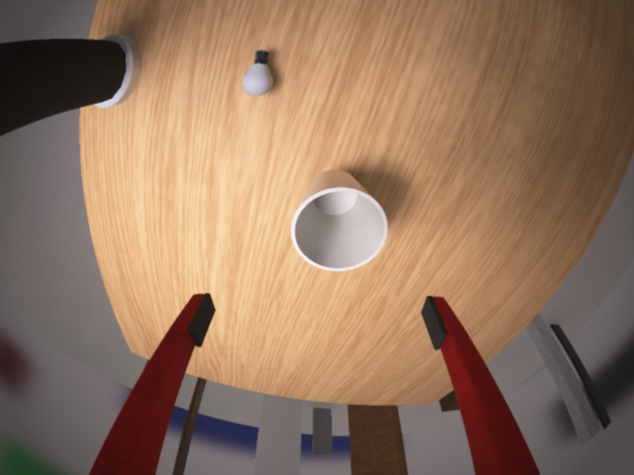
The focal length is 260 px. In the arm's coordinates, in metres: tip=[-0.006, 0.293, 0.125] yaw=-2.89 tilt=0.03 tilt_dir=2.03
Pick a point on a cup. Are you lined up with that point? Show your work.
Cup: pixel (338, 223)
Going straight down, the gripper lands at: (318, 158)
Error right in the image ≈ 0.022 m
Error up in the image ≈ -0.067 m
Image right, in the arm's axes = (cos(yaw), sin(yaw)) = (cos(-2.89), sin(-2.89)) = (-0.969, -0.249)
Image up, in the arm's axes = (-sin(yaw), cos(yaw)) = (0.249, -0.969)
Move = error right × image right + error up × image up = 0.022 × (-0.969, -0.249) + (-0.067) × (0.249, -0.969) = (-0.038, 0.059) m
New position = tip + move = (-0.006, 0.293) + (-0.038, 0.059) = (-0.044, 0.352) m
Distance to move = √((-0.038)² + 0.059²) = 0.070 m
Lined up (within 0.02 m)? 0.070 ≥ 0.02, so no
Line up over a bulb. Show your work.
Bulb: pixel (258, 75)
Going straight down, the gripper lands at: (318, 158)
Error right in the image ≈ -0.055 m
Error up in the image ≈ 0.088 m
Image right, in the arm's axes = (cos(yaw), sin(yaw)) = (cos(-2.89), sin(-2.89)) = (-0.969, -0.249)
Image up, in the arm's axes = (-sin(yaw), cos(yaw)) = (0.249, -0.969)
Move = error right × image right + error up × image up = -0.055 × (-0.969, -0.249) + 0.088 × (0.249, -0.969) = (0.075, -0.072) m
New position = tip + move = (-0.006, 0.293) + (0.075, -0.072) = (0.069, 0.221) m
Distance to move = √(0.075² + (-0.072)²) = 0.104 m
Lined up before moving (within 0.02 m)? 0.104 ≥ 0.02, so no
